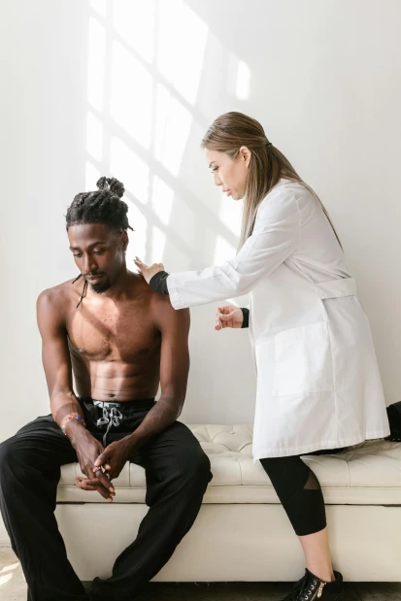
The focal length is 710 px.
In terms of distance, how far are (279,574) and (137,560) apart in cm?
49

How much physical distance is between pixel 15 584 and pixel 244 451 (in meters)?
0.96

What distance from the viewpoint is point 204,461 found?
2.25 meters

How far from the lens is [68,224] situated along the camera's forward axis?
2464 mm

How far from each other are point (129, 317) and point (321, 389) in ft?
2.38

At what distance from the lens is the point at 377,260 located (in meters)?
2.99

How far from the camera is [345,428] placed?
2236mm

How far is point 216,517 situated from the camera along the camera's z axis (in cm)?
233

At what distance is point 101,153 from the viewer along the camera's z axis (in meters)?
2.93

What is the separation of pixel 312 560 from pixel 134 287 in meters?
1.10

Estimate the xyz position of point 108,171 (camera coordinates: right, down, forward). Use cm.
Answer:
(-37, -52, 294)

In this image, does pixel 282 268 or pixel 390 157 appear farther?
pixel 390 157

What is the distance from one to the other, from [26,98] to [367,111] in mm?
1379

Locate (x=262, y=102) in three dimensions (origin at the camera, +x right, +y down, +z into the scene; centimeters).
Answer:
(25, -80, 294)

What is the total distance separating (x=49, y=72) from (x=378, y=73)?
4.36ft

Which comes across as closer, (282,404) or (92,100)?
(282,404)

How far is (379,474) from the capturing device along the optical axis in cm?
232

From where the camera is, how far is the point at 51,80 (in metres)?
2.92

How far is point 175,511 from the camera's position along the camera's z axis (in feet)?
7.26

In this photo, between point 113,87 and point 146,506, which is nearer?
point 146,506

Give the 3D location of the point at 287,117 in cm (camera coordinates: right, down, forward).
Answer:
(36, -74, 294)
